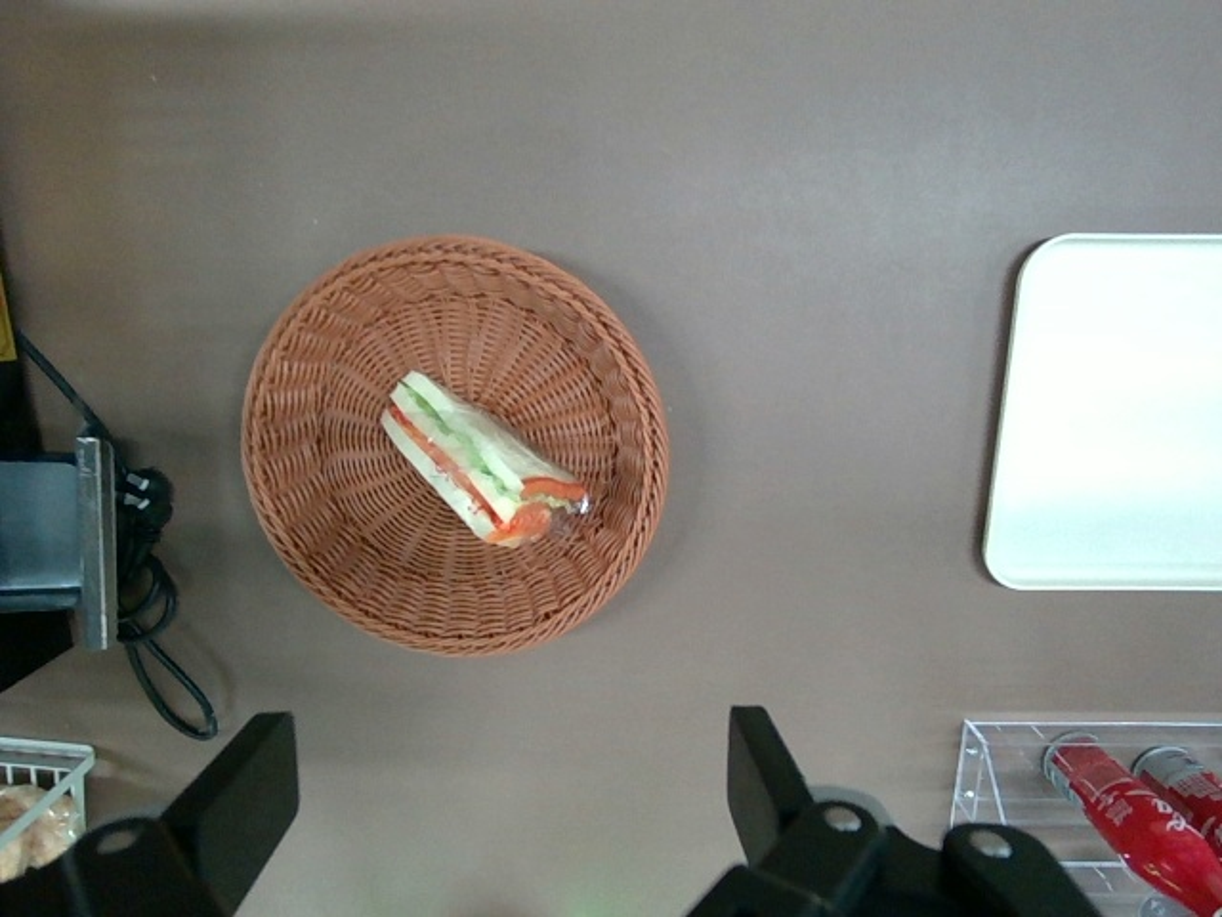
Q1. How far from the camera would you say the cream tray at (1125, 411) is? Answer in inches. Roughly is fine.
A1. I'd estimate 22 inches.

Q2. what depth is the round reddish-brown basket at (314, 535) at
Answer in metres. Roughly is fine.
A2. 0.54 metres.

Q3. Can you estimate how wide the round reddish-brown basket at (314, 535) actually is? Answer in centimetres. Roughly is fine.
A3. It measures about 30 centimetres.

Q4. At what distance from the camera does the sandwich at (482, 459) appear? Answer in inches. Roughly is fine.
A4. Close to 19 inches.

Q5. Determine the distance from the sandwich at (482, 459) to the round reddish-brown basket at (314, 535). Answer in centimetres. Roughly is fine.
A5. Somewhere around 16 centimetres.

